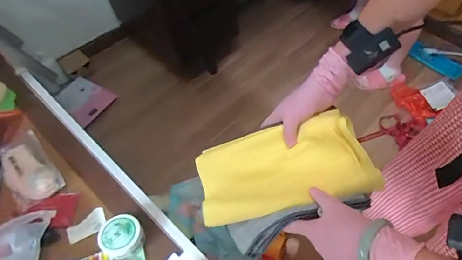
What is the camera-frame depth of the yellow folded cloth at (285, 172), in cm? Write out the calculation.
Edges: (201, 209), (379, 170)
True size across the line of sight: about 28.9 cm
Apparent size = sqrt((379 - 201)^2 + (209 - 170)^2) = 182 px
Focal length: about 320 px
Distance from the camera = focal length * true size / apparent size = 320 * 28.9 / 182 = 50.8 cm
